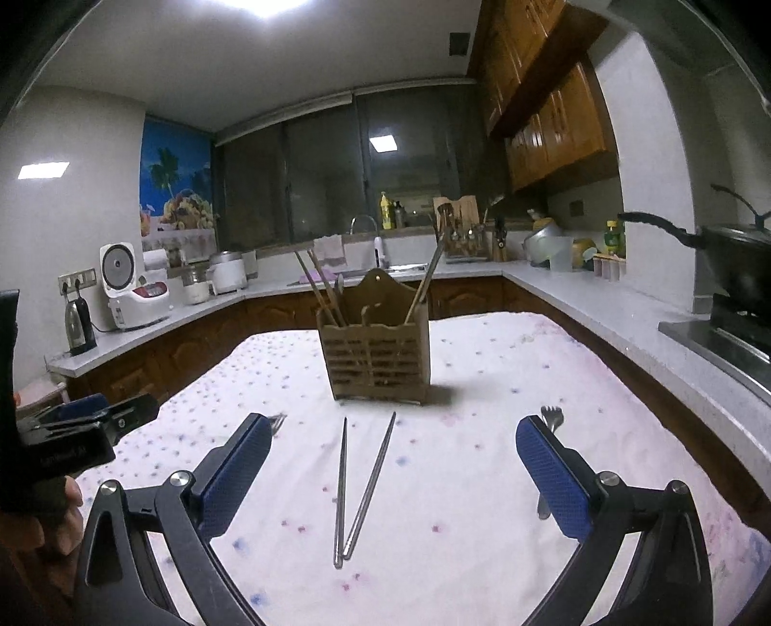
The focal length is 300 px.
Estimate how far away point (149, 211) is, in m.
1.38
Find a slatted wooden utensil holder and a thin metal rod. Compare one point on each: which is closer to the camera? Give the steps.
Slatted wooden utensil holder: at (378, 357), depth ≈ 40.0 cm
Thin metal rod: at (384, 446), depth ≈ 32.1 cm
Compare the depths: 32.1 < 40.0
Answer: thin metal rod
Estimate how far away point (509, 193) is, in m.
1.82
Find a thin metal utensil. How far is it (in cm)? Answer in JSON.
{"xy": [552, 413], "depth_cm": 32.3}
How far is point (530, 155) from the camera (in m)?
1.29
